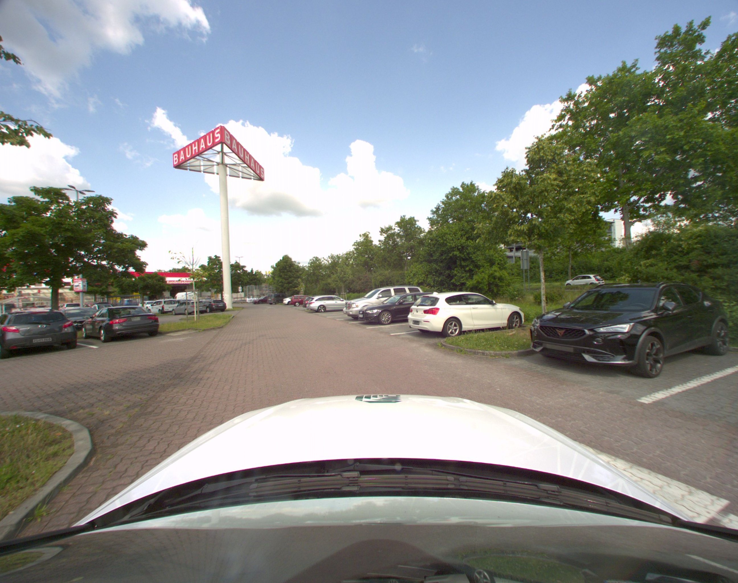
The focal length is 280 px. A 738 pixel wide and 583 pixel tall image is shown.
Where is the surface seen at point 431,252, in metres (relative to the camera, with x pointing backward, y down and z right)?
(-22.20, -2.95, 4.64)

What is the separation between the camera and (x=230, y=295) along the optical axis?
3575cm

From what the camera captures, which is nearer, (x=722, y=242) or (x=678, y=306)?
(x=678, y=306)

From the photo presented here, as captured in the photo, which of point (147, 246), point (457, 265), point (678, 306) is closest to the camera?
point (678, 306)

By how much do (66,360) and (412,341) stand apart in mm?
10379

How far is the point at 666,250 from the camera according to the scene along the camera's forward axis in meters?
10.7

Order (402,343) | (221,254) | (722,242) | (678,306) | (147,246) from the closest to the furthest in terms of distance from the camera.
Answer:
(678,306)
(402,343)
(722,242)
(147,246)
(221,254)

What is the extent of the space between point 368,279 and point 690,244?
101 ft

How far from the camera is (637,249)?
1158 centimetres

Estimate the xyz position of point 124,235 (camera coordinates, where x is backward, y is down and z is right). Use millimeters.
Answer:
(-15540, -3009, -14060)

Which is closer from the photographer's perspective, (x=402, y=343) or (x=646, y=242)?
(x=402, y=343)

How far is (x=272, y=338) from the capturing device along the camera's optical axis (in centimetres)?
1011

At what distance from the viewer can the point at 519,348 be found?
6308 millimetres

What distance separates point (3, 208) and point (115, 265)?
4602 millimetres

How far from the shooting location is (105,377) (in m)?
5.94

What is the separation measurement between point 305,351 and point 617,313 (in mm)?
6853

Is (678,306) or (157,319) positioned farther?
(157,319)

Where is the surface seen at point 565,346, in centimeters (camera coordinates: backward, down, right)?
(-486, 99, 338)

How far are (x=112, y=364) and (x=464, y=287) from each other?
1840 cm

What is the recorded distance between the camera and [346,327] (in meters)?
12.6

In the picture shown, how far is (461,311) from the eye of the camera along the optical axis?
29.1ft

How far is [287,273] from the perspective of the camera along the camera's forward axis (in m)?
58.3

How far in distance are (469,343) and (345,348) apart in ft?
11.1
